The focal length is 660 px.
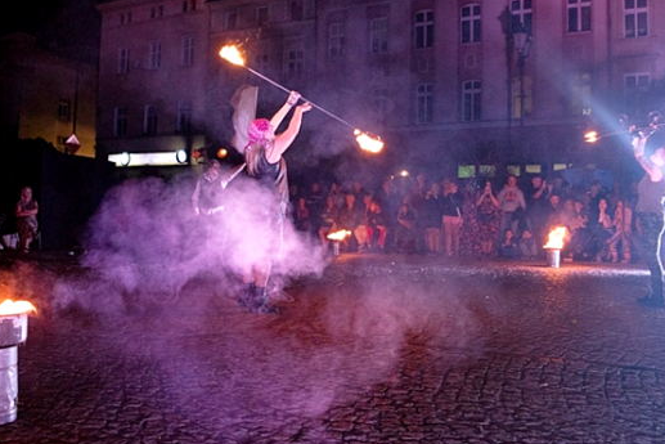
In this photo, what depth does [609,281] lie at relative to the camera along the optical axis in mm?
11145

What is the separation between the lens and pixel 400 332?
641 cm

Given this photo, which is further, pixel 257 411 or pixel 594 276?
pixel 594 276

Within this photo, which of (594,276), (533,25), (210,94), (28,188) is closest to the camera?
(594,276)

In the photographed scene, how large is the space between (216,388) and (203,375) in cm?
35

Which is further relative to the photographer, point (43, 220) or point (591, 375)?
point (43, 220)

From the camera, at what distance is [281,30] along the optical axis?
34475 mm

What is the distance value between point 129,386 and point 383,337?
2486 mm

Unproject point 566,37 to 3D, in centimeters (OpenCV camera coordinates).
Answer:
(1013, -800, 2888)

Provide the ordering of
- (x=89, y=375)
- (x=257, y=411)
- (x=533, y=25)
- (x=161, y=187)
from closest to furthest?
(x=257, y=411), (x=89, y=375), (x=161, y=187), (x=533, y=25)

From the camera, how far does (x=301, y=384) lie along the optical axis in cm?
455

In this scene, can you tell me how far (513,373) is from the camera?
4988 millimetres

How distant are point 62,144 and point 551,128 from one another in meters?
31.0

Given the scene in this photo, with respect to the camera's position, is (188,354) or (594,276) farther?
(594,276)

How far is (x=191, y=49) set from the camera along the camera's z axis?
3762 cm

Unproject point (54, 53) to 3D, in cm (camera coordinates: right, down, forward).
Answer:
(-1835, -1111, 4201)

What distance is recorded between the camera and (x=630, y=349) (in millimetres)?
5903

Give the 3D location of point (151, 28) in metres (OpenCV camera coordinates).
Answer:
(-11.07, -11.77, 39.09)

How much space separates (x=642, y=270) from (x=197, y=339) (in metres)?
10.1

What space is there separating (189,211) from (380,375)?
14419 mm

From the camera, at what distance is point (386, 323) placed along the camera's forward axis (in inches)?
271

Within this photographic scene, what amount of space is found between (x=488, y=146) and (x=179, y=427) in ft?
90.0

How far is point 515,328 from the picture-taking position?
677 centimetres
